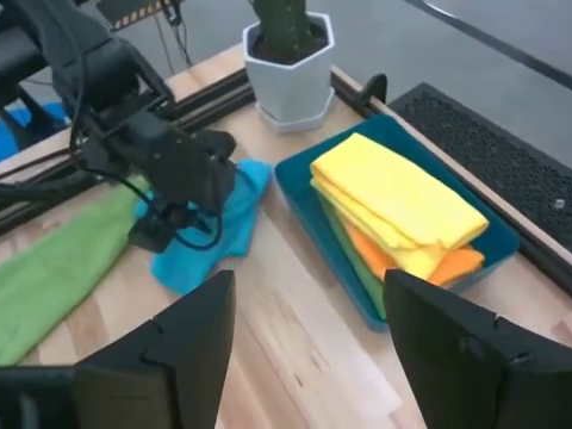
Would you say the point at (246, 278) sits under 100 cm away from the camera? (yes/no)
Yes
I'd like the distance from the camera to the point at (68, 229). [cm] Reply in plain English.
In camera coordinates, the point at (68, 229) has a depth of 58.2 cm.
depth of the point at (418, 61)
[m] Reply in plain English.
From where the picture was taken, the point at (418, 61) is about 2.051 m away.
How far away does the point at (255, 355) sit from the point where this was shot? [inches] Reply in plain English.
Along the camera's viewing axis, the point at (255, 355) is 17.9 in out.
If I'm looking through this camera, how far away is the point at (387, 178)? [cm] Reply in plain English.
The distance from the camera to the point at (387, 178) is 47.6 cm.
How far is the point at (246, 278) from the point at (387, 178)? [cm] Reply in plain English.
From the point at (246, 278) to the point at (387, 178) it is 22.1 cm.
